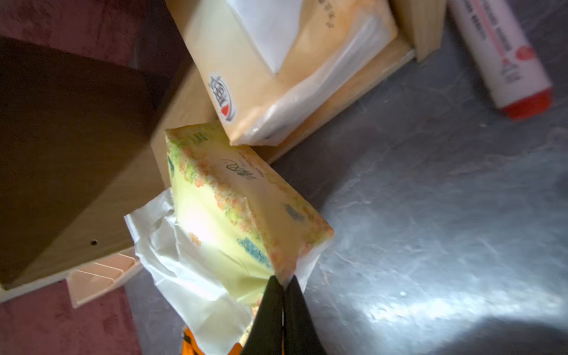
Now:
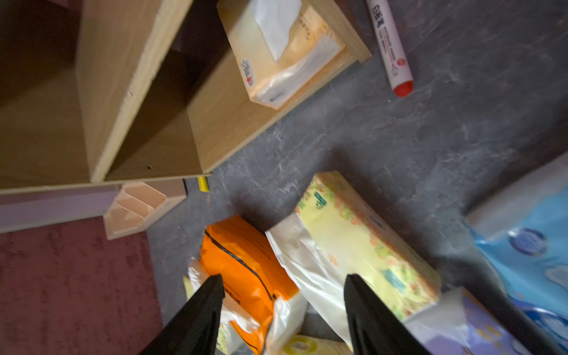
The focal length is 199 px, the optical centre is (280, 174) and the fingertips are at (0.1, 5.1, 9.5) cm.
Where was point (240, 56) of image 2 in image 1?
[207, 71]
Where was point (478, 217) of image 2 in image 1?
out of view
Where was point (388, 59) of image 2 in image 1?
[492, 51]
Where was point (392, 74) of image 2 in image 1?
[504, 79]
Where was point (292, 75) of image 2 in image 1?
[306, 97]
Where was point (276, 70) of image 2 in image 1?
[275, 91]
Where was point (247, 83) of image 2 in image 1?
[223, 117]
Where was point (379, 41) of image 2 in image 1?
[462, 18]
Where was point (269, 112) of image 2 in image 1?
[265, 150]
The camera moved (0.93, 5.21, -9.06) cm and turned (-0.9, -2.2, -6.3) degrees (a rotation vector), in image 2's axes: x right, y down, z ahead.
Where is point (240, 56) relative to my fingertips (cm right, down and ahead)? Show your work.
In image 1: (207, 71)
Lens distortion: small, but non-square pixels can throw off triangulation
Depth: about 20.8 cm
Right of the camera: about -4.1 cm
Down from the camera: about -11.4 cm
From the fingertips = (right, down, depth) - fingertips = (-4.1, -11.4, 20.8) - (0.1, 5.1, 9.5) = (-4.2, -16.5, 11.3) cm
Would closing now pinch that exact spot? no
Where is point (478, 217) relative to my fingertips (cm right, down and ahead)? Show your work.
In image 1: out of view, so can't triangulate
Depth: about 13.8 cm
Right of the camera: about 13.8 cm
Down from the camera: about 2.8 cm
From the fingertips = (right, down, depth) - fingertips = (13.8, 2.8, 13.8) - (0.1, 5.1, 9.5) = (13.7, -2.3, 4.3) cm
Would closing now pinch that exact spot? no
